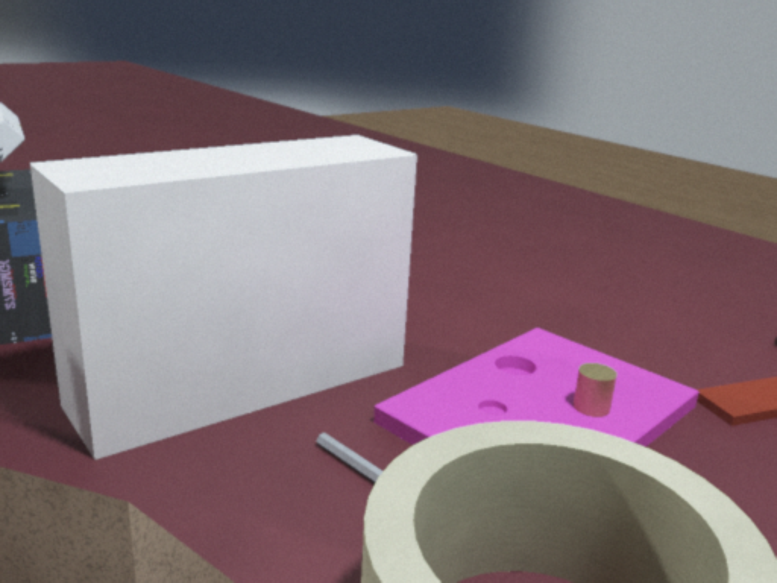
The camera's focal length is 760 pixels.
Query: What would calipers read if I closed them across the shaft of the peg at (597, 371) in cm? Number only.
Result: 1.6
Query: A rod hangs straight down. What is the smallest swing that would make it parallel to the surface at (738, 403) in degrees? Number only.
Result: 90
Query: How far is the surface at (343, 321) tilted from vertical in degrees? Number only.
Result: 0
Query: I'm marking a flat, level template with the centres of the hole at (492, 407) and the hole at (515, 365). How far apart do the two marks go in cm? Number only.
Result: 4.3
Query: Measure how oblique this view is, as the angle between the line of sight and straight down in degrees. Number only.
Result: 68
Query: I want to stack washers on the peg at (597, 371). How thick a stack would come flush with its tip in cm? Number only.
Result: 1.7
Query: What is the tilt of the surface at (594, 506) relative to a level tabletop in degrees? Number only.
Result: 90
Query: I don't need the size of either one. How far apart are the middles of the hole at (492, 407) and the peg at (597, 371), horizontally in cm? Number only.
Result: 4.3
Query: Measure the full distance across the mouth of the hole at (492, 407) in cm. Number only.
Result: 1.2
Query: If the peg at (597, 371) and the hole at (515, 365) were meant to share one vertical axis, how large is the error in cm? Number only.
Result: 4.5
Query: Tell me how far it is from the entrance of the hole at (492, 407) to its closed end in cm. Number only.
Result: 0.3
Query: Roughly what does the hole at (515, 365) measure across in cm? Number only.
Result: 2.0
